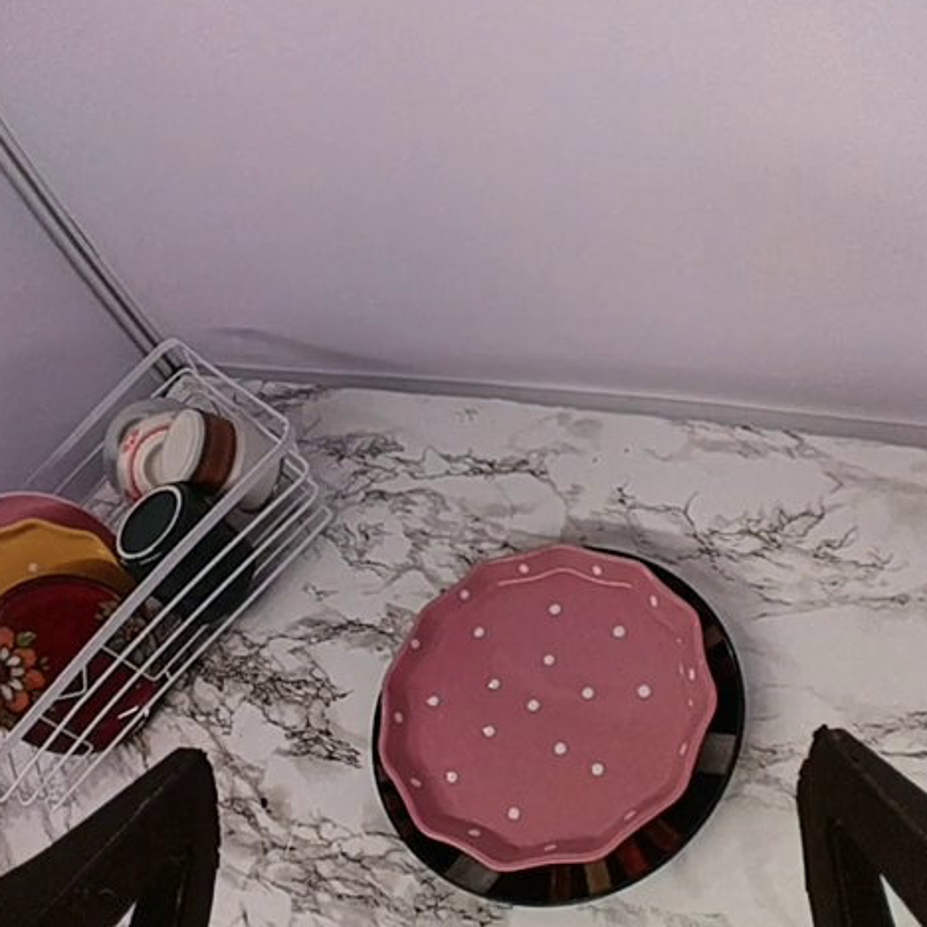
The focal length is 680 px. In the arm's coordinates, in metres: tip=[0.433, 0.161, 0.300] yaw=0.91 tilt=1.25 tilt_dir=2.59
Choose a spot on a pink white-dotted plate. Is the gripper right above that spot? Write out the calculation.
Pink white-dotted plate: at (549, 694)
Spot straight below the gripper: (680, 909)
Offset right in the picture ≈ -0.058 m
Offset up in the picture ≈ 0.128 m
Picture right, in the arm's axes = (cos(yaw), sin(yaw)) = (cos(0.91), sin(0.91)) = (0.614, 0.790)
Picture up, in the arm's axes = (-sin(yaw), cos(yaw)) = (-0.790, 0.614)
Move = offset right · picture right + offset up · picture up = -0.058 · (0.614, 0.790) + 0.128 · (-0.790, 0.614) = (-0.137, 0.033) m
New position = tip + move = (0.433, 0.161) + (-0.137, 0.033) = (0.296, 0.194) m
Length of the move = √((-0.137)² + 0.033²) = 0.141 m
Lined up (within 0.02 m)? 0.141 ≥ 0.02, so no
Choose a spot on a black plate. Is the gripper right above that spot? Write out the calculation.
Black plate: at (555, 886)
Spot straight below the gripper: (680, 909)
Offset right in the picture ≈ -0.061 m
Offset up in the picture ≈ 0.018 m
Picture right, in the arm's axes = (cos(yaw), sin(yaw)) = (cos(0.91), sin(0.91)) = (0.614, 0.790)
Picture up, in the arm's axes = (-sin(yaw), cos(yaw)) = (-0.790, 0.614)
Move = offset right · picture right + offset up · picture up = -0.061 · (0.614, 0.790) + 0.018 · (-0.790, 0.614) = (-0.052, -0.037) m
New position = tip + move = (0.433, 0.161) + (-0.052, -0.037) = (0.381, 0.124) m
Length of the move = √((-0.052)² + (-0.037)²) = 0.064 m
Lined up (within 0.02 m)? 0.064 ≥ 0.02, so no
